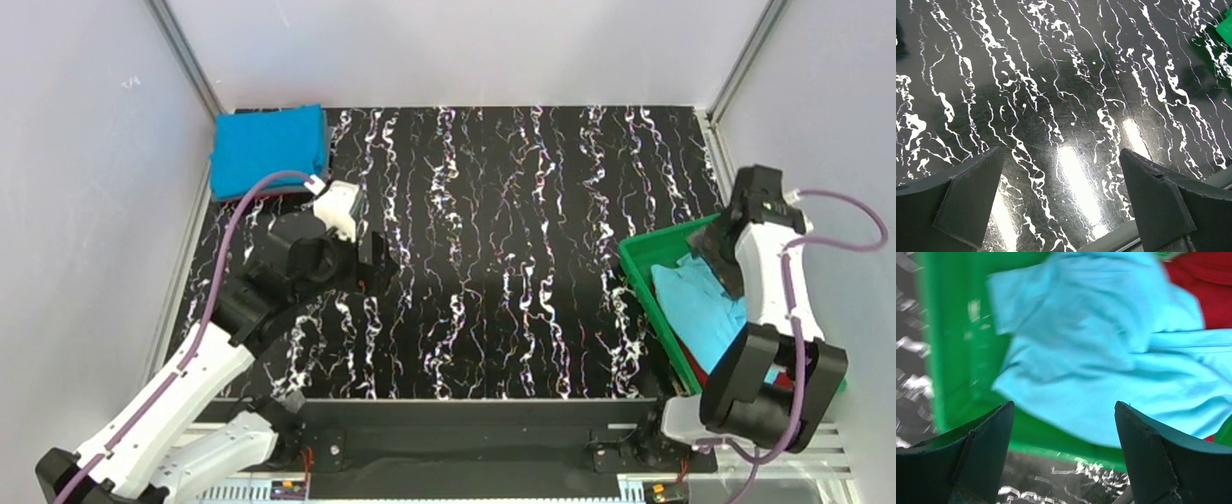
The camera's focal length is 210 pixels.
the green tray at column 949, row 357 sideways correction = 0.119 m left
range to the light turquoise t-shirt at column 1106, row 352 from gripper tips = 0.071 m
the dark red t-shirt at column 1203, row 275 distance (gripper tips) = 0.169 m
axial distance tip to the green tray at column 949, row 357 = 0.074 m
